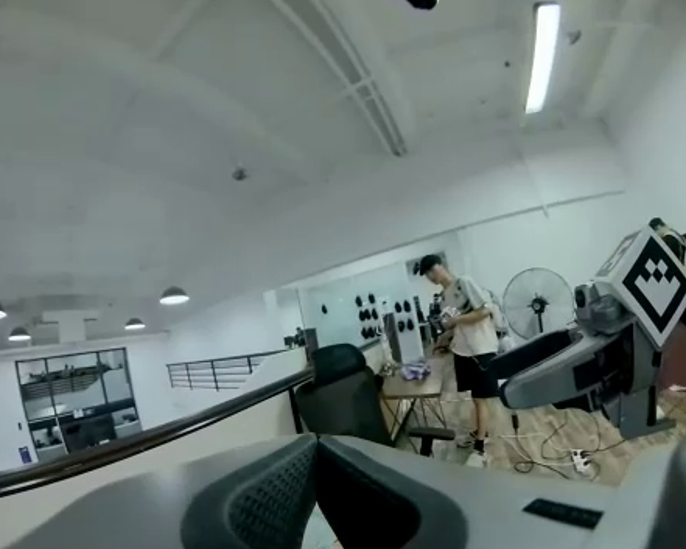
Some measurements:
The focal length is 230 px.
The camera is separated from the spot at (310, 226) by 12.5 feet.
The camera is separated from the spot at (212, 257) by 15.6 feet.
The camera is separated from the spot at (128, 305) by 16.0 feet.
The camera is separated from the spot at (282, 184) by 12.3 feet.
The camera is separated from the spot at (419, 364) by 5.9 feet.
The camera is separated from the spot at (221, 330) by 15.9 feet.
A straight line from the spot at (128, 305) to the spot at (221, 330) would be 10.2 feet long.
